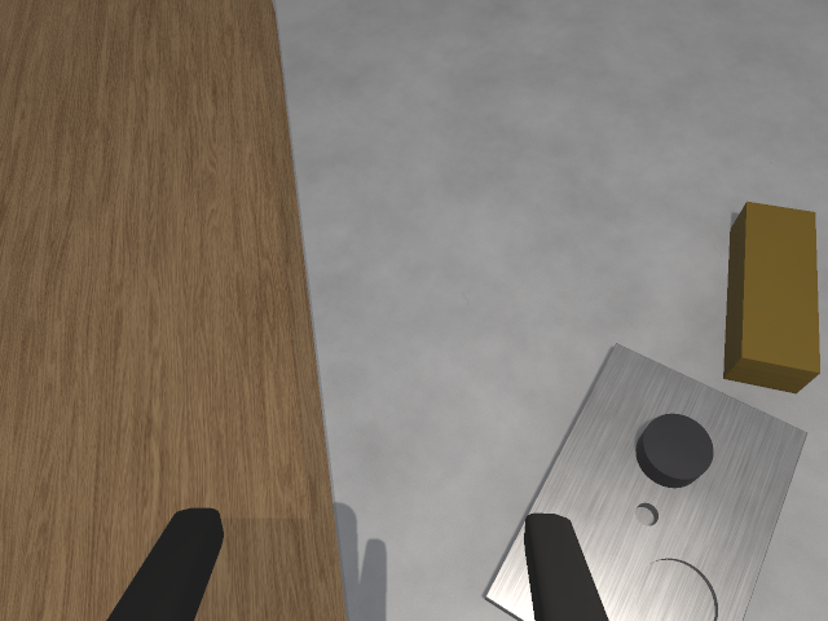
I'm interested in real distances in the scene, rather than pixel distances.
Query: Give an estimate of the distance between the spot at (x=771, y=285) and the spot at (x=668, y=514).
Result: 163 mm.
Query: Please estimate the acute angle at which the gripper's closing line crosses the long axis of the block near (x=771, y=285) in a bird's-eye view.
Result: 76 degrees.
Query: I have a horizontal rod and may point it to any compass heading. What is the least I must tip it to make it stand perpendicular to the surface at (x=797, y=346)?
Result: 90 degrees.
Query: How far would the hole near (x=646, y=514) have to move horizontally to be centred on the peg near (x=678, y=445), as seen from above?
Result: 38 mm.
